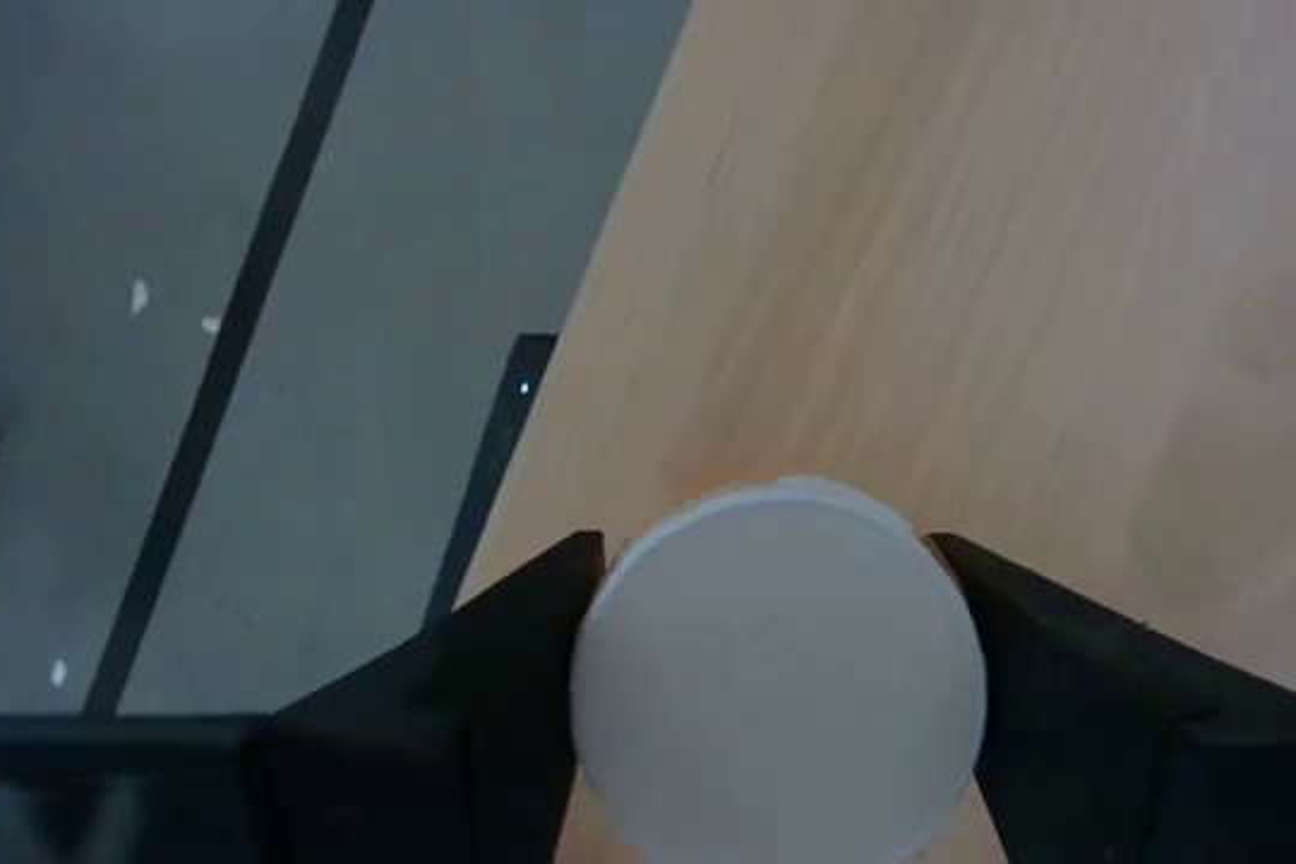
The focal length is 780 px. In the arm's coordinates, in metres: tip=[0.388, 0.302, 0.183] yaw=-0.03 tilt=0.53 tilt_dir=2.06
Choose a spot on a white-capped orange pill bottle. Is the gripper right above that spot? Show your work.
White-capped orange pill bottle: at (778, 666)
Spot straight below the gripper: (777, 574)
Offset right in the picture ≈ 0.005 m
Offset up in the picture ≈ -0.008 m
Picture right, in the arm's axes = (cos(yaw), sin(yaw)) = (cos(-0.03), sin(-0.03)) = (1.000, -0.030)
Picture up, in the arm's axes = (-sin(yaw), cos(yaw)) = (0.030, 1.000)
Move = offset right · picture right + offset up · picture up = 0.005 · (1.000, -0.030) + (-0.008) · (0.030, 1.000) = (0.005, -0.008) m
Goal = tip + move = (0.388, 0.302) + (0.005, -0.008) = (0.393, 0.294) m
Length of the move = √(0.005² + (-0.008)²) = 0.009 m
Lined up (within 0.02 m)? 0.009 < 0.02, so yes
